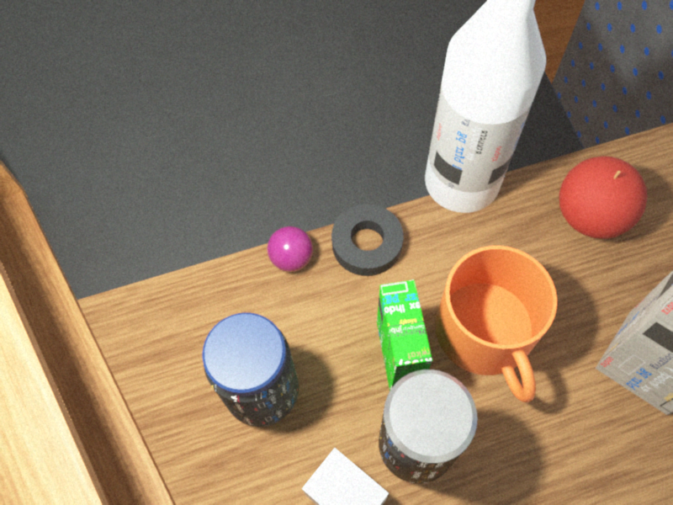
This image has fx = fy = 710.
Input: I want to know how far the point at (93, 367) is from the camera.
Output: Around 62.7 centimeters
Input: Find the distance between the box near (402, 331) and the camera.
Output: Around 55.4 centimeters
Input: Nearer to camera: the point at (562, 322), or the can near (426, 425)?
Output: The can near (426, 425)
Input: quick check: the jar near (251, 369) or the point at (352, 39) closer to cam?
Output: The jar near (251, 369)
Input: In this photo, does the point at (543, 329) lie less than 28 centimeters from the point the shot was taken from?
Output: No
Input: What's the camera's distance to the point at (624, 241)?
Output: Around 68.5 centimeters
